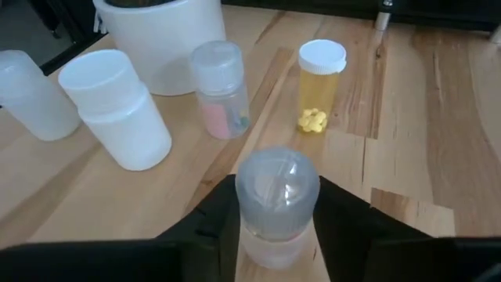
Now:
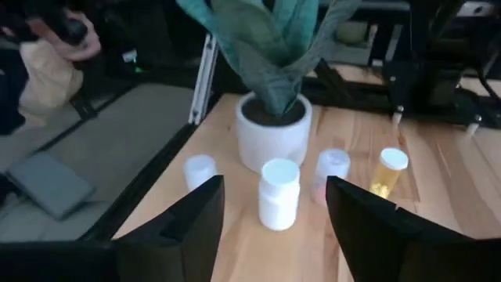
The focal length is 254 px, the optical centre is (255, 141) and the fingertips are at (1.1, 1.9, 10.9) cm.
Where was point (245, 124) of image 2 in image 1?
[102, 10]
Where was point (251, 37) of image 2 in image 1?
out of view
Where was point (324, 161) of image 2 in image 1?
[196, 63]
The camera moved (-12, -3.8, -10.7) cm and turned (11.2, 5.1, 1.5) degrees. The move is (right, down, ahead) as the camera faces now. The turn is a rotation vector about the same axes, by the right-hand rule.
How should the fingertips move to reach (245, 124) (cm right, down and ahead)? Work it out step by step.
In image 1: (102, 10)
Lens distortion: small
Without the rotation = (102, 10) rotated by (-11.2, -5.1, -1.5) degrees = (80, 66)
Disparity in x = 80 - 245 = -165 px
Pixels from centre = 80 - 255 = -175 px
Depth = (focal length · move right - pixels from centre · move ahead) / disparity = (254 · (-12) - (-175) · (-10.7)) / (-165) = (-3048 - 1872.5) / (-165) = -4920.5 / (-165) = 29.8 cm
Right of the camera = (x - centre x) · depth / focal length = (245 - 255) · 29.8 / 254 = -1.2 cm
Down from the camera = (y - centre y) · depth / focal length = (124 - 141) · 29.8 / 254 = -2.0 cm
Offset = (right, down, depth) - fingertips = (-1.2, -2.0, 29.8) - (1.1, 1.9, 10.9) = (-2.3, -3.9, 18.9) cm
Would the fingertips close on that exact spot? no
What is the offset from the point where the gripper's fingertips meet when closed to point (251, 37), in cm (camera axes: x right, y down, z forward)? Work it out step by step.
In image 1: out of view, so can't triangulate
Estimated depth ≈ 21.7 cm
Right of the camera = (x - centre x) · depth / focal length = (251 - 255) · 21.7 / 254 = -0.3 cm
Down from the camera = (y - centre y) · depth / focal length = (37 - 141) · 21.7 / 254 = -8.9 cm
Offset = (right, down, depth) - fingertips = (-0.3, -8.9, 21.7) - (1.1, 1.9, 10.9) = (-1.4, -10.8, 10.8) cm
Would the fingertips close on that exact spot? no
